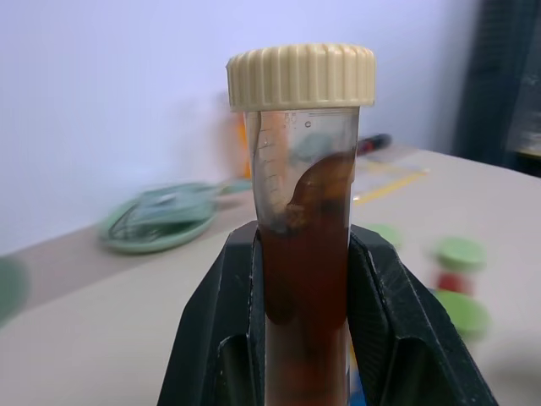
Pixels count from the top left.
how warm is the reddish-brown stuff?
i can't tell its temperature from a photo.
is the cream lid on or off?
on
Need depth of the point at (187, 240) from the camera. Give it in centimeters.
52.8 centimetres or so.
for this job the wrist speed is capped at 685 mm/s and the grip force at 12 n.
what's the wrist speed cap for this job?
the wrist speed is capped at 685 mm/s.
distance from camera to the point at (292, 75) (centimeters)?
About 6.7 centimetres.
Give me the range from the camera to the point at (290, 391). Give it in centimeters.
The camera is 9.0 centimetres from the point at (290, 391).
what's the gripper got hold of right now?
it's holding a clear tube with a ridged cream cap and dark reddish-brown stuff inside.
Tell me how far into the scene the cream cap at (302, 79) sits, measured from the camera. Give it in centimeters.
Estimated at 6.7 centimetres.
